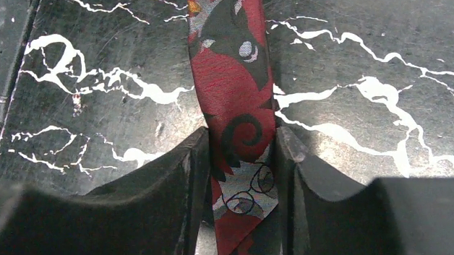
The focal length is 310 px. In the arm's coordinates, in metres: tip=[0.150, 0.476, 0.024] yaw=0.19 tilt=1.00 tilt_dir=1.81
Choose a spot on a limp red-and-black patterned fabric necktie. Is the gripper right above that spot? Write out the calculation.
Limp red-and-black patterned fabric necktie: pixel (228, 45)
Going straight down, the gripper lands at: (240, 133)
Offset right in the image ~ -0.003 m
Offset up in the image ~ 0.037 m
Image right, in the arm's axes = (cos(yaw), sin(yaw)) = (cos(0.19), sin(0.19)) = (0.982, 0.189)
Image up, in the arm's axes = (-sin(yaw), cos(yaw)) = (-0.189, 0.982)
Move = offset right * image right + offset up * image up = -0.003 * (0.982, 0.189) + 0.037 * (-0.189, 0.982) = (-0.010, 0.036) m
New position = tip + move = (0.150, 0.476) + (-0.010, 0.036) = (0.140, 0.512) m
Length of the move = sqrt((-0.010)**2 + 0.036**2) = 0.037 m
Lined up (within 0.02 m)? 0.037 >= 0.02, so no
